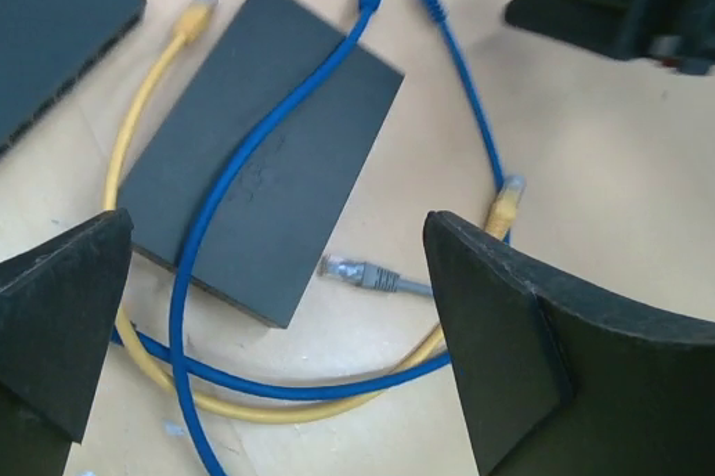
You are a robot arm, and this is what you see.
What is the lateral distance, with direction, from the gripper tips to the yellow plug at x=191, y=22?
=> Close to 5.0 centimetres left.
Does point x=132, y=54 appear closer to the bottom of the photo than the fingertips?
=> No.
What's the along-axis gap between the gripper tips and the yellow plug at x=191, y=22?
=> That'd be 15.4 centimetres.
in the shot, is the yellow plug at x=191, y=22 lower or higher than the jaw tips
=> In the shot, the yellow plug at x=191, y=22 appears higher than the jaw tips.
